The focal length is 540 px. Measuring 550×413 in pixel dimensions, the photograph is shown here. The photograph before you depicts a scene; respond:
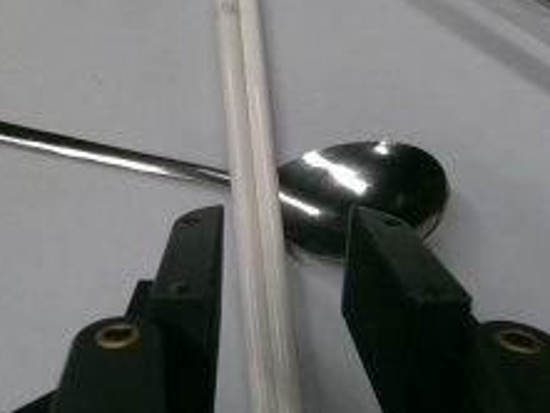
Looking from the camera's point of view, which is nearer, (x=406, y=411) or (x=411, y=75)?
(x=406, y=411)

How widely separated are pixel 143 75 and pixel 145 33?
20mm

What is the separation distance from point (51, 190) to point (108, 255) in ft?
0.103

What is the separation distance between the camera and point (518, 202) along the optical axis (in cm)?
14.9

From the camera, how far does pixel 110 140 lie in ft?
0.553

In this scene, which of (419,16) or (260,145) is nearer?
(260,145)

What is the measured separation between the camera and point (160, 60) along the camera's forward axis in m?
0.184

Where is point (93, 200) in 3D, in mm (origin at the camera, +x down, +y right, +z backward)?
(-2, -54, -158)

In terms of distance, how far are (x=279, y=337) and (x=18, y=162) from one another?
0.335 ft

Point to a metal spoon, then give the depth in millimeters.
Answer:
(382, 177), 136 millimeters

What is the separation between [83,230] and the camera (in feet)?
0.501

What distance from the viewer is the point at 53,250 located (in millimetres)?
150

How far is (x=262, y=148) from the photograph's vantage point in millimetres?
154

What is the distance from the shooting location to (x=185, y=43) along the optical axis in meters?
0.187

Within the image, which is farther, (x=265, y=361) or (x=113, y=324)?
(x=265, y=361)

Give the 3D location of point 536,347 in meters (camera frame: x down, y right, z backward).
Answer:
(0.017, 0.032, -0.069)

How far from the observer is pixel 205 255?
3.28 inches

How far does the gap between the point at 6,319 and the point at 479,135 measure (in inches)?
5.60
